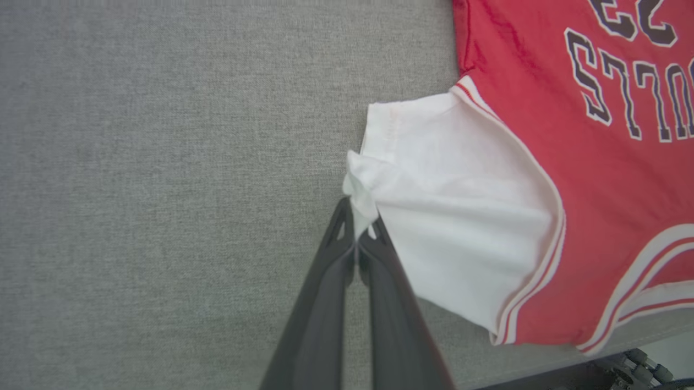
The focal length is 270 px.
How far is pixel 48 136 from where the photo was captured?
11.8cm

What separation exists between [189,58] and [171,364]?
0.490 ft

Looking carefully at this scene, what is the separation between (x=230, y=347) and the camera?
0.127 meters

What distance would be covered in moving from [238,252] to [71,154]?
0.298 ft

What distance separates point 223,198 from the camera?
0.129m

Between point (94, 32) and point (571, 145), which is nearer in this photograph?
point (94, 32)

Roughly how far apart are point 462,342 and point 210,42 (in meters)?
0.210

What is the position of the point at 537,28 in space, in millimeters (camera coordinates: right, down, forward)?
(123, -108, 165)

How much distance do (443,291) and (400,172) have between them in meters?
0.068

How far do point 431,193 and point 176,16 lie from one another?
16.3cm

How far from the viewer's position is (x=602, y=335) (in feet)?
0.508

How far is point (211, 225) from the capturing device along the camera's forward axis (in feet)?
0.417

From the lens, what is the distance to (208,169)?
5.06 inches

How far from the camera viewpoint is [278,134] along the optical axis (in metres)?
0.135

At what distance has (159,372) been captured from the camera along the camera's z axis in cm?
12.2

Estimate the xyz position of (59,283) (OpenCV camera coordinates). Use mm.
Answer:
(-131, 40, 115)

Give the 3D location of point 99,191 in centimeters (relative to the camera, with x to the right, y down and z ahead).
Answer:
(-11.5, -0.2, 12.0)

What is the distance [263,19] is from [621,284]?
262mm

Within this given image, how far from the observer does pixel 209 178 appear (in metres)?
0.128

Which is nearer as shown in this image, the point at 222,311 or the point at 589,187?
the point at 222,311
